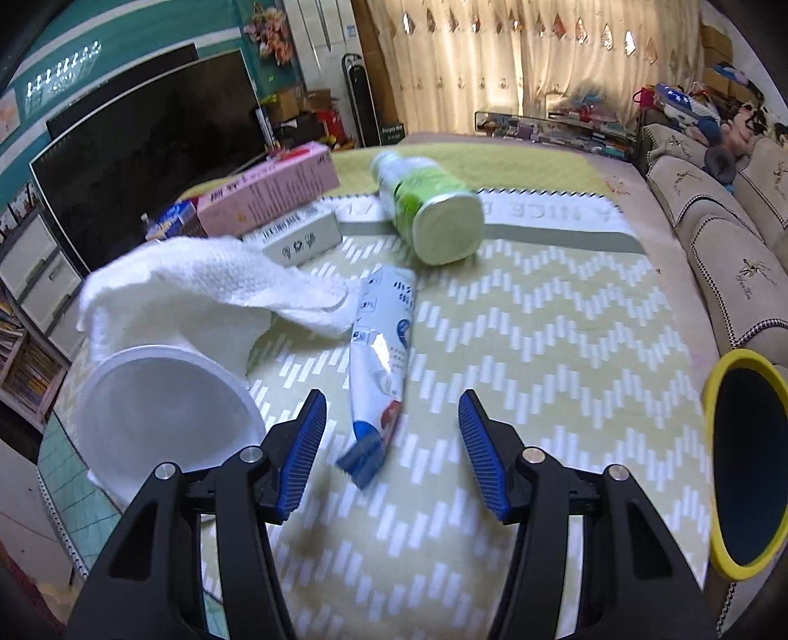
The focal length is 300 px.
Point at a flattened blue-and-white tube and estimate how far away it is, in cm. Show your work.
Position in the image: (381, 363)
Endpoints: (348, 374), (405, 380)
Span in the image = sqrt((405 - 348)^2 + (380 - 374)^2) = 57 px
Real span: about 2.5 cm
Distance from the camera = focal length * real span / span in the image = 300 * 2.5 / 57 = 13.2 cm
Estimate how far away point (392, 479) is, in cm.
12.2
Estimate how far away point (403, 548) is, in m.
0.101
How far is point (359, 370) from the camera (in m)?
0.128
